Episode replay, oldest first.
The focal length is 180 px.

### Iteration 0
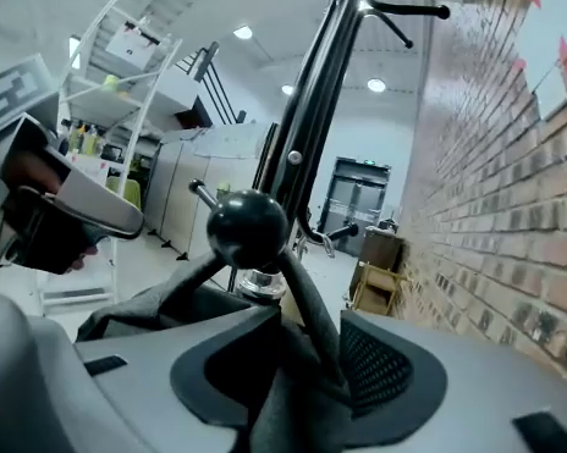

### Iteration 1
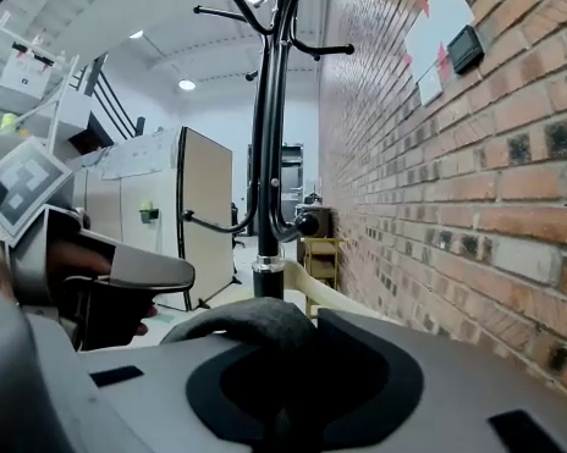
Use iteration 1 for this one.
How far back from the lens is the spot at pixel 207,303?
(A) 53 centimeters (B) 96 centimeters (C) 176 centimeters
C
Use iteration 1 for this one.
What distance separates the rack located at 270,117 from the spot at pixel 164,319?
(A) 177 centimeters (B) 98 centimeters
A
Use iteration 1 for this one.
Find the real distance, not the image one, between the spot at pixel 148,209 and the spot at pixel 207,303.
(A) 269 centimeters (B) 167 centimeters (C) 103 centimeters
C
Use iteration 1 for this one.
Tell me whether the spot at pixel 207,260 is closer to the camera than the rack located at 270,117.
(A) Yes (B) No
B
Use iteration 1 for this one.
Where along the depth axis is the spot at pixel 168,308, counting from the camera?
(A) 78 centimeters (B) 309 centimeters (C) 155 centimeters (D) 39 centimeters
C
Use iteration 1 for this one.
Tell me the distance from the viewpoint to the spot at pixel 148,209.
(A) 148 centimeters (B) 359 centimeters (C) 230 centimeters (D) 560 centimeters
A
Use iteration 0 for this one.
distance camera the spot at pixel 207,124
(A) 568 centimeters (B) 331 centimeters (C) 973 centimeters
B
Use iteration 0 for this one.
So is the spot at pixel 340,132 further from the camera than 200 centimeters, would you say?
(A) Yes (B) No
A
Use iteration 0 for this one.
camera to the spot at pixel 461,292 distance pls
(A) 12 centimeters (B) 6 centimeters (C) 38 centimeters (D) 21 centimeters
C
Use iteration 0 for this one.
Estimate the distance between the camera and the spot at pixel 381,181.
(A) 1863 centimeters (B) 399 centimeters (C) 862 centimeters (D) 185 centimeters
B
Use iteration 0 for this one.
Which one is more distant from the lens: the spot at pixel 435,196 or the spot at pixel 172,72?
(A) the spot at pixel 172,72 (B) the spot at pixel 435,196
A
